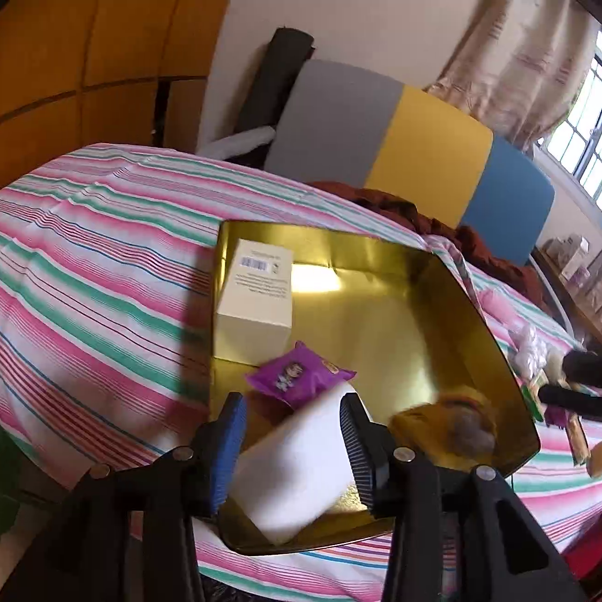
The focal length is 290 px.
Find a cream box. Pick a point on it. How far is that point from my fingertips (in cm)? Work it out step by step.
Where the fingertips would meet: at (291, 397), depth ~ 13.1 cm
Cream box: at (255, 297), depth ~ 19.9 cm
Forward = object depth - fingertip depth = 19.9 - 13.1 = 6.8 cm
Right of the fingertips ~ -2.6 cm
Down from the fingertips ~ -5.3 cm
Straight-line distance = sqrt(forward**2 + right**2 + down**2) = sqrt(6.8**2 + (-2.6)**2 + (-5.3)**2) = 9.0 cm
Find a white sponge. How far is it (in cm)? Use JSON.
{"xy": [294, 468], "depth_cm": 13.8}
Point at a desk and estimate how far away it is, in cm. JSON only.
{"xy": [67, 260], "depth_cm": 24.1}
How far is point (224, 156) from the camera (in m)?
0.630
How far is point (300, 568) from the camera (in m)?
0.130
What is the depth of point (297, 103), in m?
0.798
